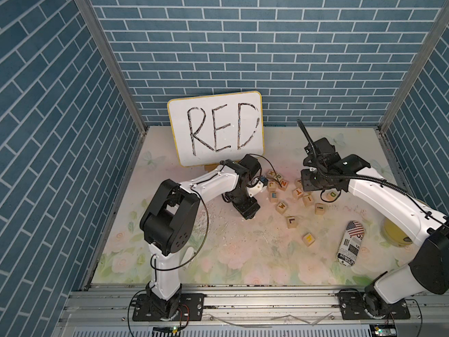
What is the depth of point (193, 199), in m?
0.513
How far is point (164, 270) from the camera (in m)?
0.571
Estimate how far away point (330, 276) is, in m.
0.811
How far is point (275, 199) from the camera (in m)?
0.970
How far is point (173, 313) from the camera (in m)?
0.682
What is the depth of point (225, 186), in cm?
63.8
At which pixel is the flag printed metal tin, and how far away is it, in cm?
(354, 231), 87.6 cm
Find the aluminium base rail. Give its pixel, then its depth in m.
(234, 318), 0.744 m
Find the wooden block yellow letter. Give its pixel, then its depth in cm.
(308, 239), 85.8 cm
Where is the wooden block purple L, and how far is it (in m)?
(292, 221), 0.897 m
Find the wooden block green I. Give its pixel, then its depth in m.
(319, 207), 0.938 m
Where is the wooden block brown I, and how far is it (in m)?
(308, 200), 0.960 m
